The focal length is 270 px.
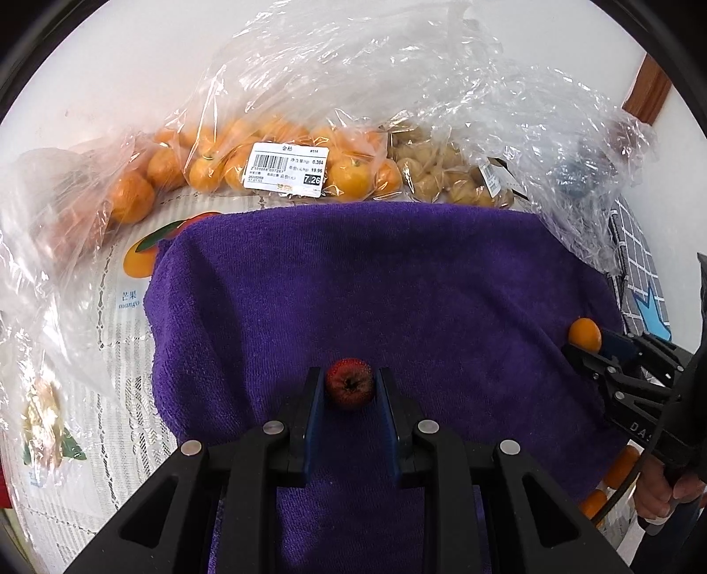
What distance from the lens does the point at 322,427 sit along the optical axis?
0.12 metres

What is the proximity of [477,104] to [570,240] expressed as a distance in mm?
146

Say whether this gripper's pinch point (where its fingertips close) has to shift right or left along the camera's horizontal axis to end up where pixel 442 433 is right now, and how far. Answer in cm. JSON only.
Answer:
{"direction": "right", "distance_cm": 2.9}

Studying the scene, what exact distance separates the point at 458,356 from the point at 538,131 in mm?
223

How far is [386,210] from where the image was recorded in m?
0.15

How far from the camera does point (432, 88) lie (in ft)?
0.57

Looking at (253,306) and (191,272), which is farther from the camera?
(253,306)

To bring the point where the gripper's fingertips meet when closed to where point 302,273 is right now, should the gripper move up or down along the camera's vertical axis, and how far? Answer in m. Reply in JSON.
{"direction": "up", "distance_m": 0.053}

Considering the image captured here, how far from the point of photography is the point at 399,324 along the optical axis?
15.1cm

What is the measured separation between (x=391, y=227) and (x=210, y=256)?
0.335 feet

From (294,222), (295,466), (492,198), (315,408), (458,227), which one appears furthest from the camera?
(492,198)

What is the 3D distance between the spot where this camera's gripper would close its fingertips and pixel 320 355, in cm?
1.8

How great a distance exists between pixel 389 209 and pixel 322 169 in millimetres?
60

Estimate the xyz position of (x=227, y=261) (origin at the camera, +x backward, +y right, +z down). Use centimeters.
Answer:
(-12.9, -6.3, -2.3)

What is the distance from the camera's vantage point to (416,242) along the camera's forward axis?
16.5 centimetres

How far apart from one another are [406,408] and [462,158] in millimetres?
198

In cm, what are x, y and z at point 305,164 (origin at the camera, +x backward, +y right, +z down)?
(-17.0, -3.1, -9.9)

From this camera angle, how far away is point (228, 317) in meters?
0.13

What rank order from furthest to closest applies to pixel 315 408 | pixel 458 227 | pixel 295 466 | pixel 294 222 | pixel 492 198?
pixel 492 198 > pixel 458 227 > pixel 294 222 > pixel 315 408 > pixel 295 466

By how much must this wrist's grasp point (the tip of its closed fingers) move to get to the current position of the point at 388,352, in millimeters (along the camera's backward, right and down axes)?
(-12, 21, -10)

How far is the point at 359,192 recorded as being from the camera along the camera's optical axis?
0.18m

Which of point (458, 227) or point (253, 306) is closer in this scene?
point (253, 306)

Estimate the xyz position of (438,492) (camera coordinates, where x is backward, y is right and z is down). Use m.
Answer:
(-0.053, 0.022, 0.045)

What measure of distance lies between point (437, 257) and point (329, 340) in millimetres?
92

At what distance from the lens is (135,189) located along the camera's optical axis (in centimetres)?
14.1

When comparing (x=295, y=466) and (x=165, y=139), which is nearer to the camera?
(x=295, y=466)

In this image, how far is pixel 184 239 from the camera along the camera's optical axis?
0.12m
